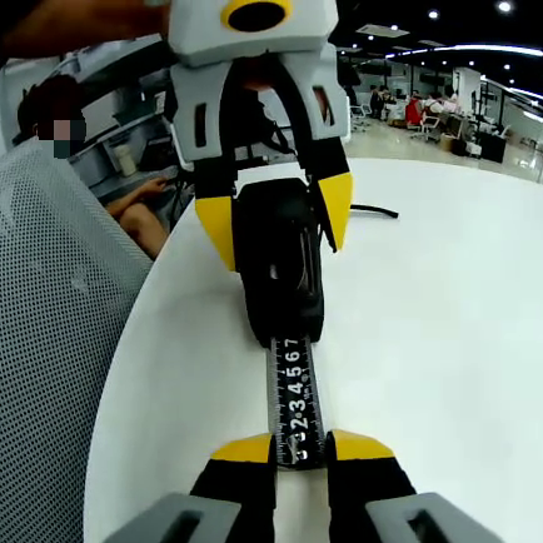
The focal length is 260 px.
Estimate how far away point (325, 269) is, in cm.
21.7
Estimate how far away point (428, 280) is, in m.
0.20
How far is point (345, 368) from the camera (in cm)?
15.3
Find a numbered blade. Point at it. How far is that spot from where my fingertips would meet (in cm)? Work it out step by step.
Where the fingertips would meet: pixel (313, 429), depth ≈ 12.5 cm
Numbered blade: pixel (295, 416), depth ≈ 12.1 cm
Ahead = object depth − fingertip depth = 12.1 − 12.5 = -0.4 cm
Right of the fingertips ≈ -0.9 cm
Down from the fingertips ≈ -1.0 cm
Total distance = √(ahead² + right² + down²) = √((-0.4)² + (-0.9)² + (-1.0)²) = 1.4 cm
